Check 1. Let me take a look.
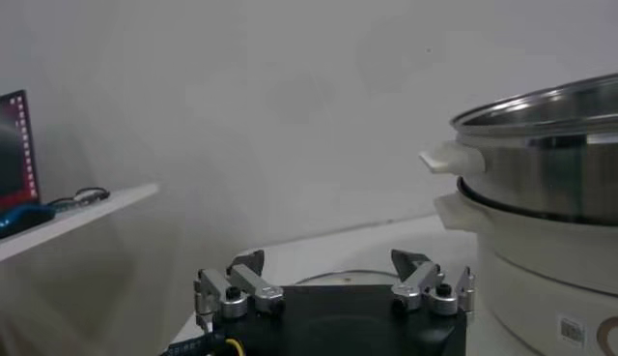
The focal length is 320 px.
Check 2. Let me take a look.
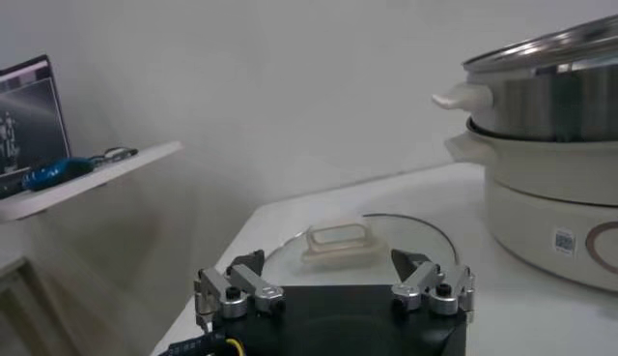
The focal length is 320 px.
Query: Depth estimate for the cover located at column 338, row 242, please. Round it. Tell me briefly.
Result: Depth: 17 inches.
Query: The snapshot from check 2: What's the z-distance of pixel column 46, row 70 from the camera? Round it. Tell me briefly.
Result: Looks like 27 inches.
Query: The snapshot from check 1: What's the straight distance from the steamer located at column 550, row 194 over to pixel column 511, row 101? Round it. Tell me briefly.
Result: Roughly 9 inches.
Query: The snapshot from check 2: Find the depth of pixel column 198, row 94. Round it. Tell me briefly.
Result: Close to 29 inches.
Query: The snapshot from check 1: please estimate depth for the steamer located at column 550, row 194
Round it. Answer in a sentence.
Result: I'd say 9 inches.
